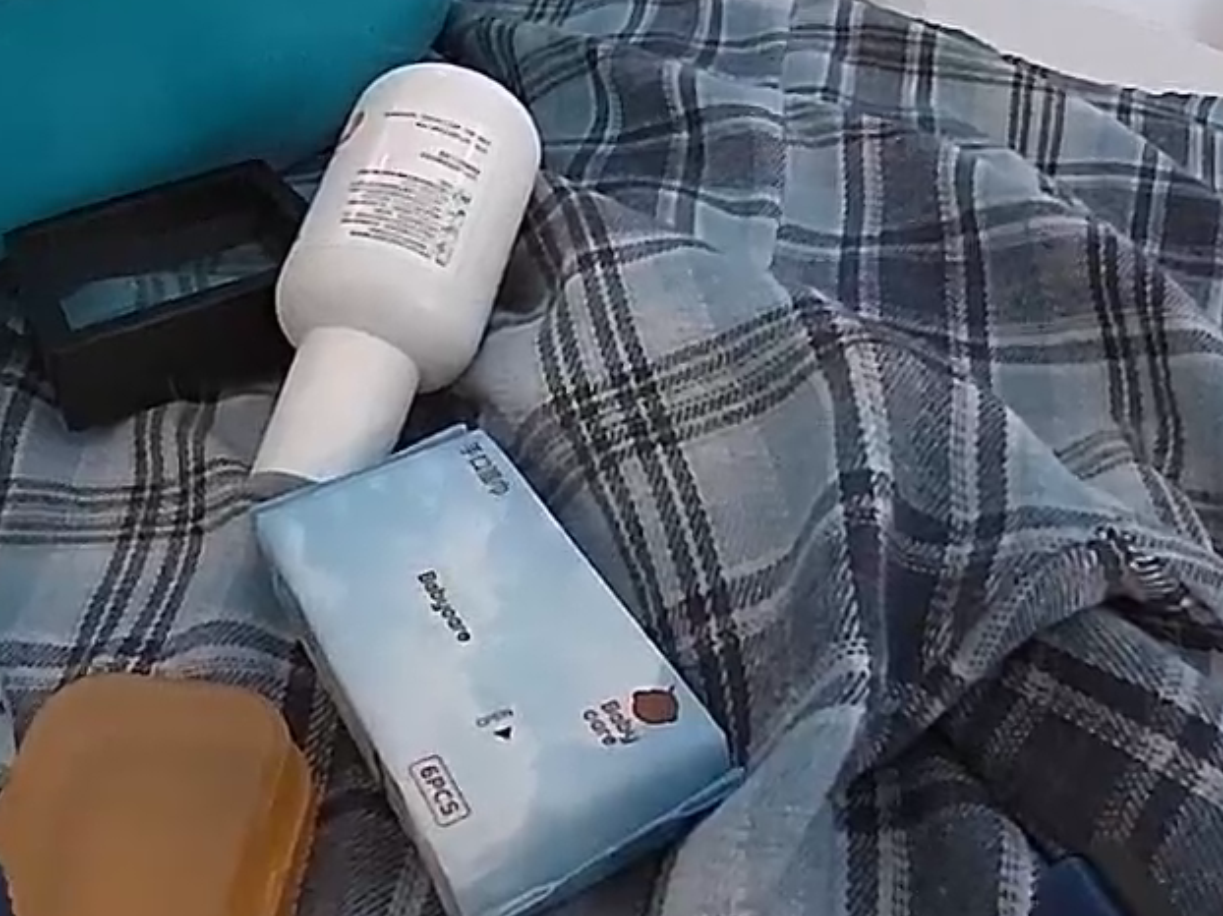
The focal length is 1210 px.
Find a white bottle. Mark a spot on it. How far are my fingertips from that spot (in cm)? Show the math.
Where the fingertips would meet: pixel (523, 832), depth ≈ 12.9 cm
White bottle: pixel (392, 280), depth ≈ 21.0 cm
Ahead = object depth - fingertip depth = 21.0 - 12.9 = 8.1 cm
Right of the fingertips ≈ -2.2 cm
Down from the fingertips ≈ -7.5 cm
Straight-line distance = sqrt(ahead^2 + right^2 + down^2) = sqrt(8.1^2 + (-2.2)^2 + (-7.5)^2) = 11.3 cm
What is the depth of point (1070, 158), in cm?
31.1
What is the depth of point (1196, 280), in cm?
27.2
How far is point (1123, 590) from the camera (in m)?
0.154
